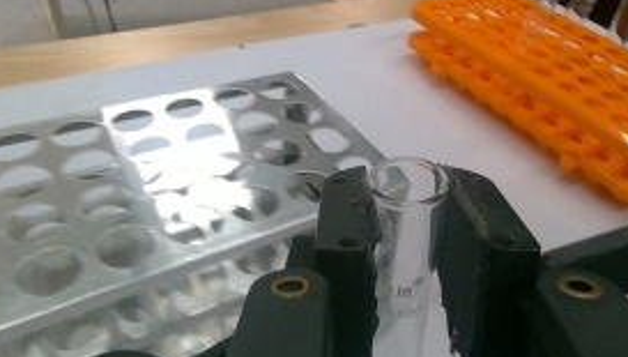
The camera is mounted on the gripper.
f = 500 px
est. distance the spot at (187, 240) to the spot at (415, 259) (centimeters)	9.9
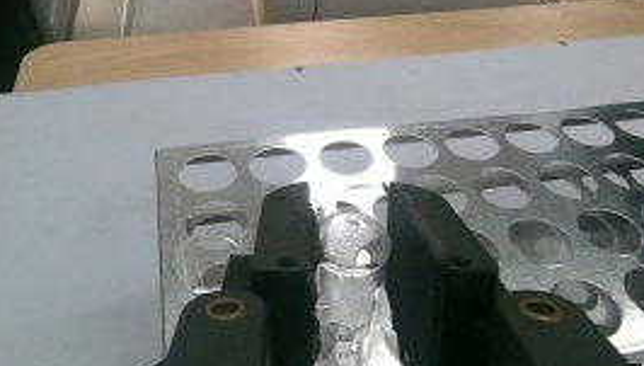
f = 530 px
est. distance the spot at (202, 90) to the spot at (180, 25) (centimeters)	160.8
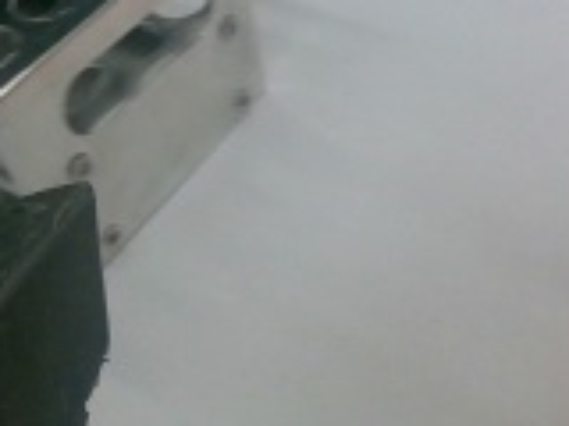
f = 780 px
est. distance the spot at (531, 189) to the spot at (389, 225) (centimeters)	4.7
